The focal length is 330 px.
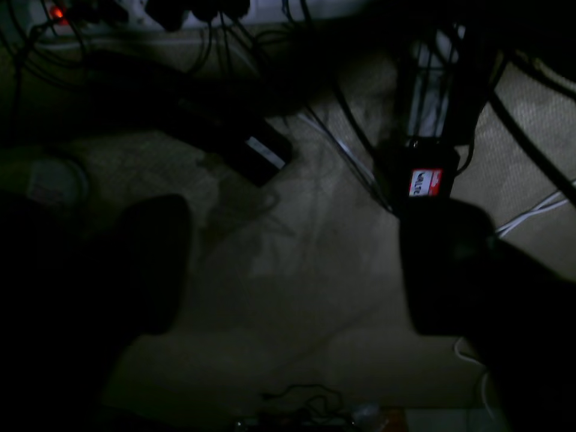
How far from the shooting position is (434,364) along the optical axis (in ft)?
3.295

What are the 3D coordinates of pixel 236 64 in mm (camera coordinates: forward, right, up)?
(550, -85, 253)

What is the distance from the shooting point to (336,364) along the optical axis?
3.440 feet

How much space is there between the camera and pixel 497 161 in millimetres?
655

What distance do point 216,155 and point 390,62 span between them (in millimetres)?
358

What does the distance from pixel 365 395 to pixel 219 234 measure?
835 mm

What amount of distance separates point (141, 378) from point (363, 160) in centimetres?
106.9

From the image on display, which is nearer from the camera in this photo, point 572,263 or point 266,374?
point 572,263

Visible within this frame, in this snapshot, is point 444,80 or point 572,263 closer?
point 444,80

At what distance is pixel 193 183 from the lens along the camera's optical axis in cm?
69.0

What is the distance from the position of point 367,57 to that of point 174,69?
32.1cm

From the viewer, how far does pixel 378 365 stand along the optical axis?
3.381ft

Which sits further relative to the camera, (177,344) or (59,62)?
(177,344)

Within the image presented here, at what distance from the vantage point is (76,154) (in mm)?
658

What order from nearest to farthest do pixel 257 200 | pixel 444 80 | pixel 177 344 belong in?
pixel 444 80 → pixel 257 200 → pixel 177 344

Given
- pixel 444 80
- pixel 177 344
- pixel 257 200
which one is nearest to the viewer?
pixel 444 80

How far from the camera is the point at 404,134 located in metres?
0.581

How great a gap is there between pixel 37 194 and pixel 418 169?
0.767 meters

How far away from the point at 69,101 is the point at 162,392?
3.403ft

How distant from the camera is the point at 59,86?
1.888 feet

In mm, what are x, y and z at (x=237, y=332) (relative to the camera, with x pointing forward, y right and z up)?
(981, -151, -350)

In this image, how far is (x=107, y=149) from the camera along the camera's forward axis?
0.653 metres

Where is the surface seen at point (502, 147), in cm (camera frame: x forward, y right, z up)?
(63.7, 43.0, 13.7)
